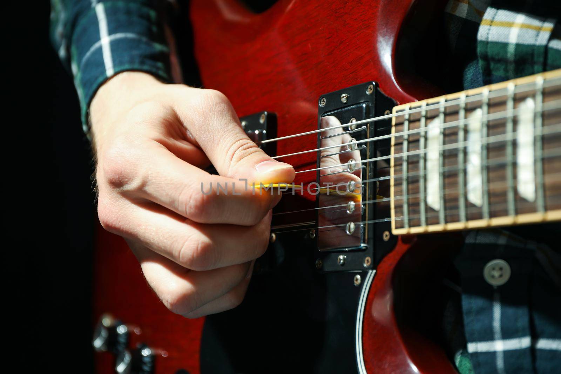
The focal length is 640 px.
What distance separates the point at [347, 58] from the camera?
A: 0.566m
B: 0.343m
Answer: B
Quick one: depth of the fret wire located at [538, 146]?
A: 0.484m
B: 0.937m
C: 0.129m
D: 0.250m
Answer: D
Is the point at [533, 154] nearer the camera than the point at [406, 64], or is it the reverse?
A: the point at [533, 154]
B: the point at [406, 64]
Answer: A
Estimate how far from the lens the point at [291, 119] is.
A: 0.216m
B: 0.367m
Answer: B
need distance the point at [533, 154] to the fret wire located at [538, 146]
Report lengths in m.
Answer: 0.004m
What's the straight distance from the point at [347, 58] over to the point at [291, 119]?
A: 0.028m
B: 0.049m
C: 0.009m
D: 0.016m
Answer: B
